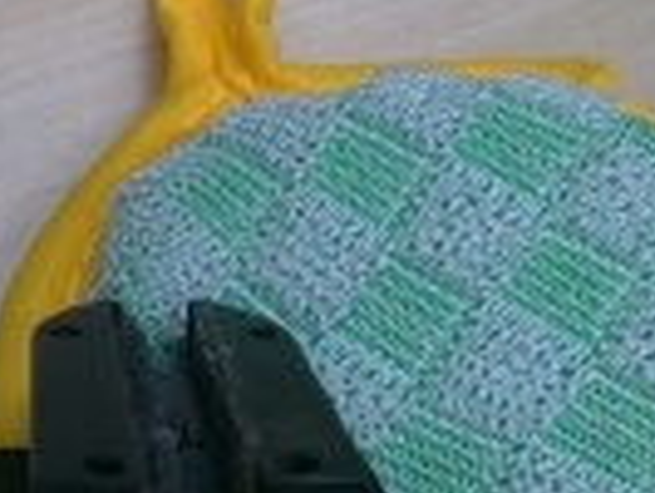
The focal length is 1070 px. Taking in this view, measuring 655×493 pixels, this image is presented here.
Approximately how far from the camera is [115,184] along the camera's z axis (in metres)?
0.121

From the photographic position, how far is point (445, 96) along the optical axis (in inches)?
4.95

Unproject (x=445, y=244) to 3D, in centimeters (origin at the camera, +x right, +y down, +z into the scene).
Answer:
(1.2, 0.0, 11.9)

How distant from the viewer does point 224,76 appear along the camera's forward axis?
5.54 inches

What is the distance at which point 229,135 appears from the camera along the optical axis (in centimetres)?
10.6

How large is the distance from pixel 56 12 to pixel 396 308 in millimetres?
68

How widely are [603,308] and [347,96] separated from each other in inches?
1.39

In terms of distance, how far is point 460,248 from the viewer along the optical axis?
11.9 centimetres

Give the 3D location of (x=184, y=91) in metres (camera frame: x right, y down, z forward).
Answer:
(-0.018, -0.019, 0.136)

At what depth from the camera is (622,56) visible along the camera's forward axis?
17.3 centimetres

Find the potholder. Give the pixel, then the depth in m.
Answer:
[593, 391], 0.117 m

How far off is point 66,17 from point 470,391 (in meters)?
0.077

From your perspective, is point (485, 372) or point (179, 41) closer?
point (485, 372)

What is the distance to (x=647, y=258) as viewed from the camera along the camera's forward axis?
0.404 feet

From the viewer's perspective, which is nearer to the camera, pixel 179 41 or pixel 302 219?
pixel 302 219

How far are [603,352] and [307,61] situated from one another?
6.2 cm

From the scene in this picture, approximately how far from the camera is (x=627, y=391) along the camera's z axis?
11.8cm
